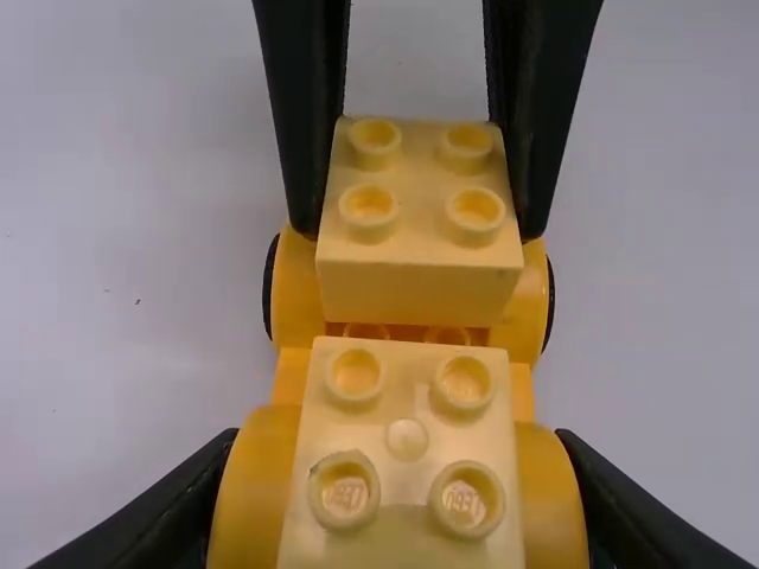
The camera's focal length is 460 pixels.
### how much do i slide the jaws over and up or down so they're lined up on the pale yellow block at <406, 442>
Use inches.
0.1 to the right and 1.0 up

